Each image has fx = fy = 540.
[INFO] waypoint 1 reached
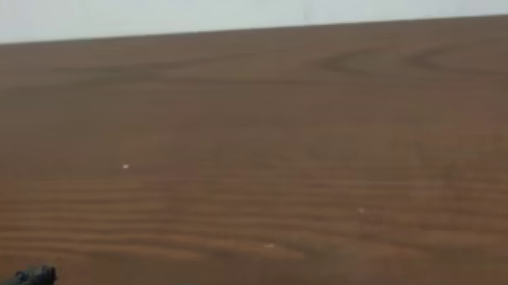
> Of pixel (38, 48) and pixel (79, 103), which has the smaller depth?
Pixel (79, 103).
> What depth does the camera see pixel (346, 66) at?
51.4cm.
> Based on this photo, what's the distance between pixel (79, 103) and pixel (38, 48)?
16.8cm.
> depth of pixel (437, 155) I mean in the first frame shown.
38.4cm.
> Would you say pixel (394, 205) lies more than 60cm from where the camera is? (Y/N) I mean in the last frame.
N.
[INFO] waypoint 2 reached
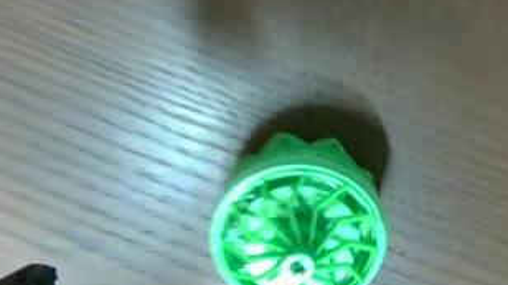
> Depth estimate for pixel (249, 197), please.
15.2cm.
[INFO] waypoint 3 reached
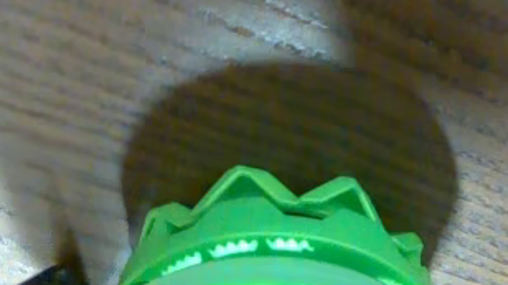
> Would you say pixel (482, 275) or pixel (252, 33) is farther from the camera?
Pixel (482, 275).
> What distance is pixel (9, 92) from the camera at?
7.9cm.
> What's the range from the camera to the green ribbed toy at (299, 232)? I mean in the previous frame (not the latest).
15.1cm.
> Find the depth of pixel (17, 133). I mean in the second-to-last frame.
17.7cm.
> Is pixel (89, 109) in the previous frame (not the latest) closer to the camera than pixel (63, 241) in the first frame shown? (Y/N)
Y.
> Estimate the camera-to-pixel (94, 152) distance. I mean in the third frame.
8.3cm.
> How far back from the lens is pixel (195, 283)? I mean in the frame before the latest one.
19.5cm.
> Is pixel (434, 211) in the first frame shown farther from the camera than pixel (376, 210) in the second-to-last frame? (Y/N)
Y.
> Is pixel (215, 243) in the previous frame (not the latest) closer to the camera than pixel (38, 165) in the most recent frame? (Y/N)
N.
